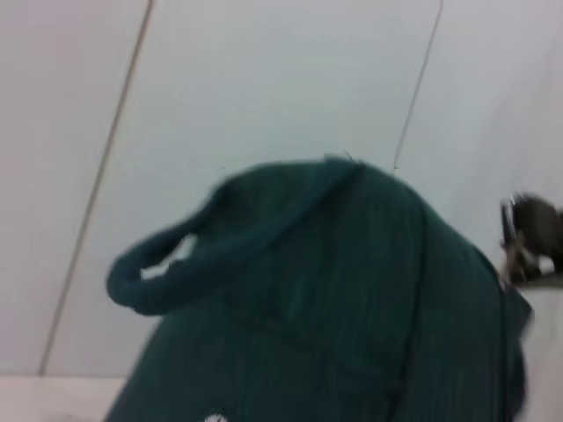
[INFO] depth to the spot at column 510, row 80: 80.3 cm
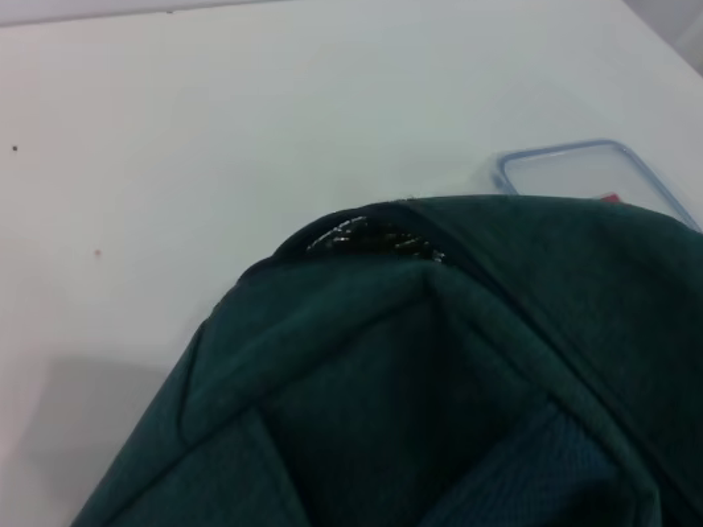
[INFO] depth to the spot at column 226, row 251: 35.5 cm
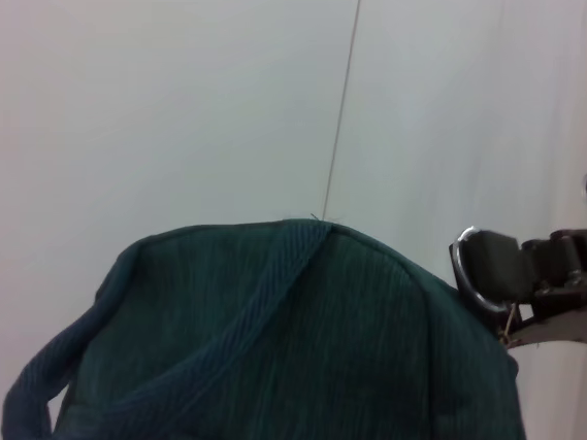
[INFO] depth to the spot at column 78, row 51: 41.2 cm
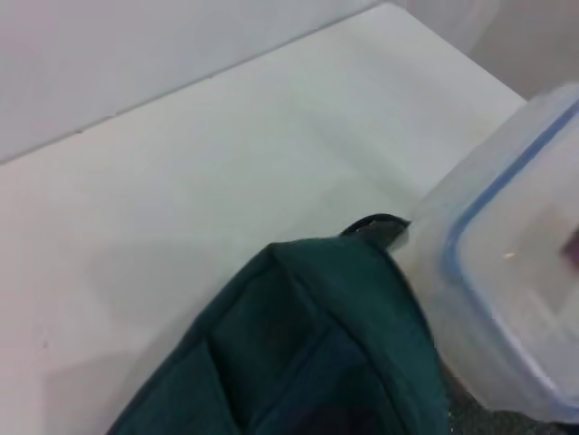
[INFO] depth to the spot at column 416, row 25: 73.4 cm
